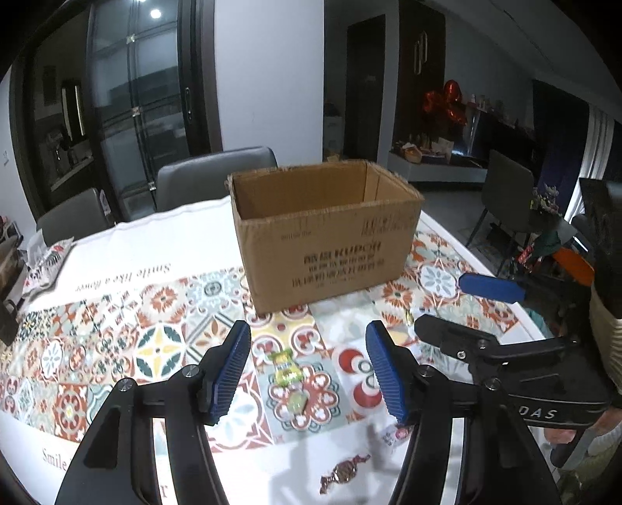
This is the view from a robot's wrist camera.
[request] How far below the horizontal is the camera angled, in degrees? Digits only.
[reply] 39
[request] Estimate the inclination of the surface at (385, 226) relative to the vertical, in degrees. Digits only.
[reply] 2
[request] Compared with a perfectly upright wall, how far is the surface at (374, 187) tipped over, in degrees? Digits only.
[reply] 1
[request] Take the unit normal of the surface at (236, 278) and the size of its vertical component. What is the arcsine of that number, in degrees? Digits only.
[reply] 90
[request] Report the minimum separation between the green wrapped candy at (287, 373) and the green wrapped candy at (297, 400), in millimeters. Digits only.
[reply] 10
